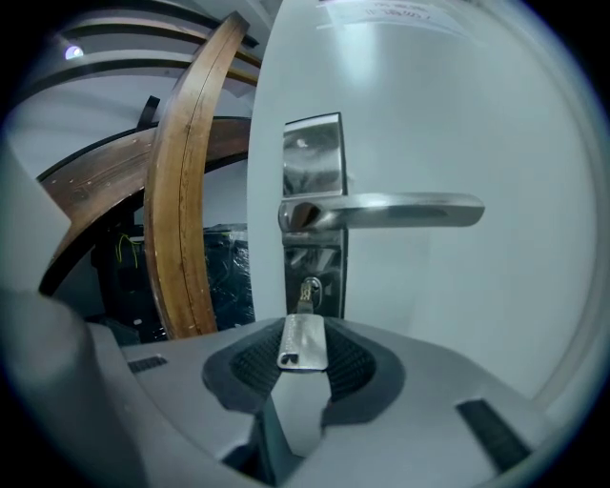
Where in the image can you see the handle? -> (400,211)
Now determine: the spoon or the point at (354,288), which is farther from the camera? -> Not in frame
